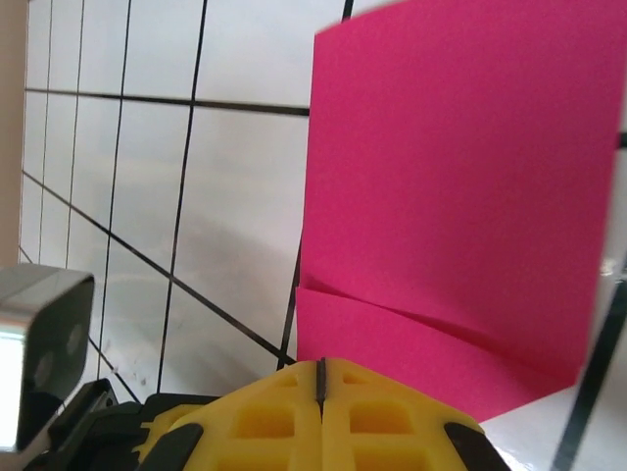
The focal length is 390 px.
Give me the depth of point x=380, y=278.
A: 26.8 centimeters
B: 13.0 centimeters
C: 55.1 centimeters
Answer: B
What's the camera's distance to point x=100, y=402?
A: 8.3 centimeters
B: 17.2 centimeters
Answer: B
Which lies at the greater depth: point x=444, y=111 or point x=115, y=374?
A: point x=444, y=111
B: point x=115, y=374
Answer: B
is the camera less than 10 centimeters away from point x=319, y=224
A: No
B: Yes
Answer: A
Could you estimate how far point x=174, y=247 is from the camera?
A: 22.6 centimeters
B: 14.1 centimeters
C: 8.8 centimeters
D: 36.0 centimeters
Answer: A
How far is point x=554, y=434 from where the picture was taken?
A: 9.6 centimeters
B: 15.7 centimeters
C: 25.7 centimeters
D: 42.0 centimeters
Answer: A
